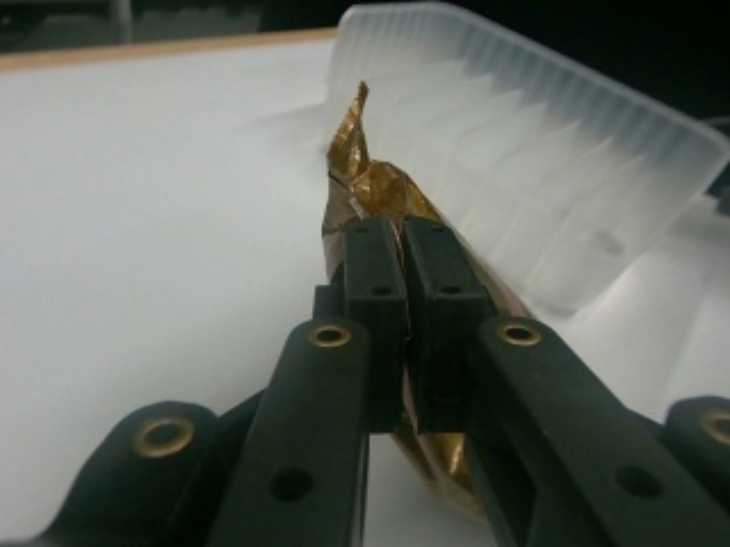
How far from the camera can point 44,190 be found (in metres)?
0.26

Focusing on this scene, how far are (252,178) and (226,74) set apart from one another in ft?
0.51

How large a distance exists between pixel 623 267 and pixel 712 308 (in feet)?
0.46

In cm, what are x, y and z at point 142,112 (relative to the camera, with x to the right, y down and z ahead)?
(-15.1, -10.9, 33.5)

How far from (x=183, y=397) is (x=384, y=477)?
0.08 meters

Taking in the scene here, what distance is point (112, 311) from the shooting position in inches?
8.35

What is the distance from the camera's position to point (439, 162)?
304 millimetres

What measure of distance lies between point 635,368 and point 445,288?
0.789 feet

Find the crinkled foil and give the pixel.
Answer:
(370, 190)

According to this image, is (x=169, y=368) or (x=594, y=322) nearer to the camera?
(x=169, y=368)

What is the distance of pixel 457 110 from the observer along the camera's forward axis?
41.3 centimetres

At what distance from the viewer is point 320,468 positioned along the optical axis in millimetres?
52

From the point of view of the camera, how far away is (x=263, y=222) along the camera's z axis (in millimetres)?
281

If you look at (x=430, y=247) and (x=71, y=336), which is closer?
(x=430, y=247)

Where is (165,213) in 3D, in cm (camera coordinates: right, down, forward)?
(-10.8, -3.3, 26.6)

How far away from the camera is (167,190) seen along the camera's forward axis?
0.923 feet

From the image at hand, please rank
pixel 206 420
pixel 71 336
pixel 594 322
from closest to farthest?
pixel 206 420 → pixel 71 336 → pixel 594 322

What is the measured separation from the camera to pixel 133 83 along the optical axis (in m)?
0.36
